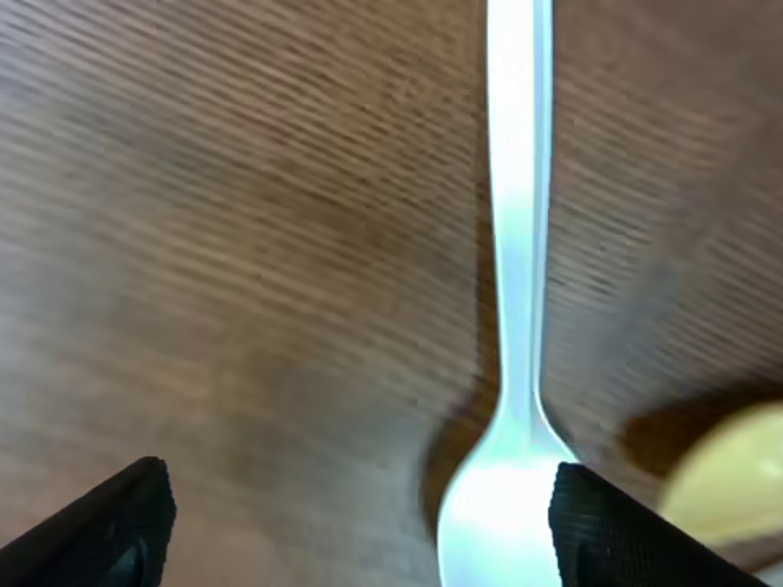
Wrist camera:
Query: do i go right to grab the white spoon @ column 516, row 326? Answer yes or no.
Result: yes
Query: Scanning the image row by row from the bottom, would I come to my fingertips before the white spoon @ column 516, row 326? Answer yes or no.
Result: yes
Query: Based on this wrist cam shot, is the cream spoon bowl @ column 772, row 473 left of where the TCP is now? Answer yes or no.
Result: no
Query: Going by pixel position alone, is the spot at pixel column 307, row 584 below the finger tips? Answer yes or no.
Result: yes
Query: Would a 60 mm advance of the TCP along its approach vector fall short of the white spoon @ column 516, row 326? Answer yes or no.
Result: no
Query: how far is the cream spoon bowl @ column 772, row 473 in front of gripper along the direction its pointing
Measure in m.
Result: ~0.023 m
